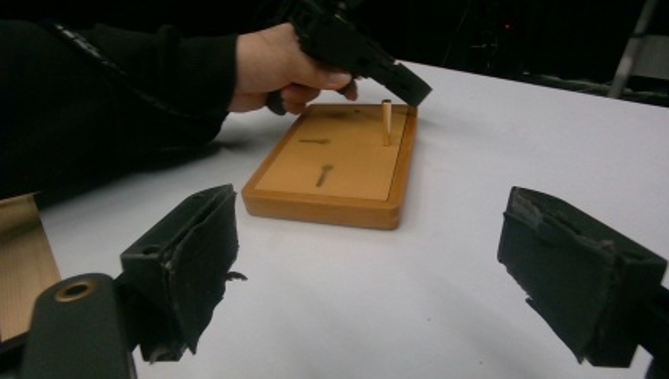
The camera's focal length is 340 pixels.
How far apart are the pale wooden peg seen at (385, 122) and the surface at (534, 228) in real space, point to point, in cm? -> roughly 23cm
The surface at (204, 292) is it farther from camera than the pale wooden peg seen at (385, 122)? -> no
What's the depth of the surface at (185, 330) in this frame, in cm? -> Roughly 7cm from the viewpoint.
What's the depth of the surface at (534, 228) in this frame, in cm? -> Its depth is about 8cm.
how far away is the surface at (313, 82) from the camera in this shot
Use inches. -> Somewhere near 12in.
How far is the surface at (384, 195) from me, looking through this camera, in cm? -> The camera is 25cm from the surface at (384, 195).
